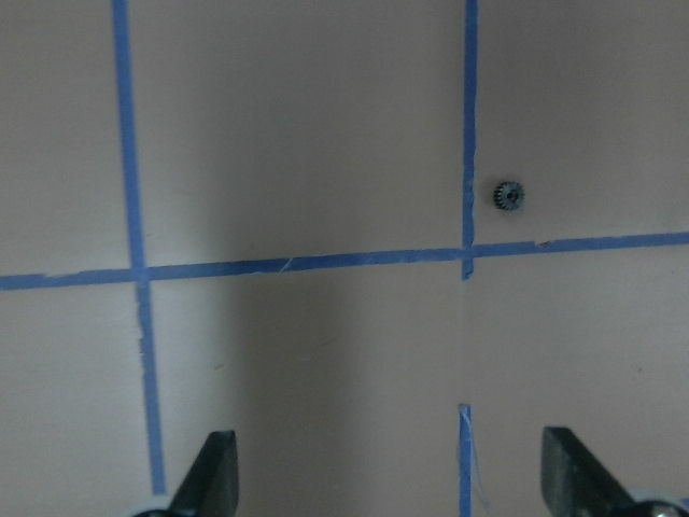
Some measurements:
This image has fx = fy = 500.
The small black bearing gear is the target. How far do I shift sideways and vertically to align? Answer in a sentence. Answer: The lateral and vertical move bringing the gripper in line with the small black bearing gear is 10.9 cm right and 8.2 cm up.
How far forward is the small black bearing gear, measured from the fingertips along where the gripper points? Answer in a sentence. Answer: Along the tool axis, the small black bearing gear sits beyond the tool tip by 23.3 cm.
